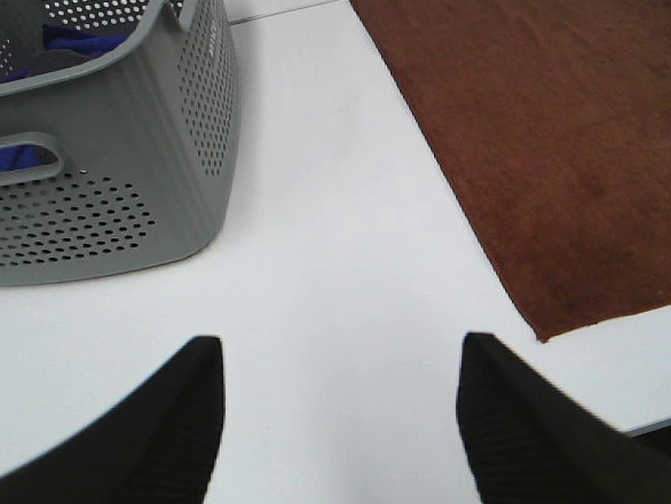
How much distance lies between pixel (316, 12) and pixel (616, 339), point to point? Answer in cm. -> roughly 50.4 centimeters
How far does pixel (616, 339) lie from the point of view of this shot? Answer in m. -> roughly 0.383 meters
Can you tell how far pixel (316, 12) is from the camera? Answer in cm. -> roughly 67.7 centimeters
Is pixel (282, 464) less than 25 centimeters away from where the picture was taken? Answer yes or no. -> no
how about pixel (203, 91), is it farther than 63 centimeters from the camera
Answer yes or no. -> no
